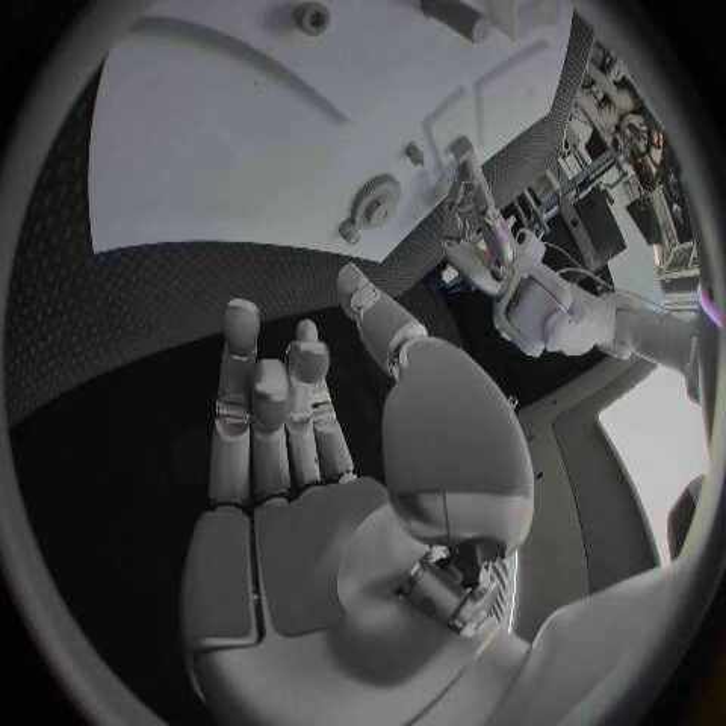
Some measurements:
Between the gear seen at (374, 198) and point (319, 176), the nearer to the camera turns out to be point (319, 176).
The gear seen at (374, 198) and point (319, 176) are 0.065 m apart.
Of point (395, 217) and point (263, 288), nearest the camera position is point (263, 288).
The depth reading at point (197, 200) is 0.090 m.
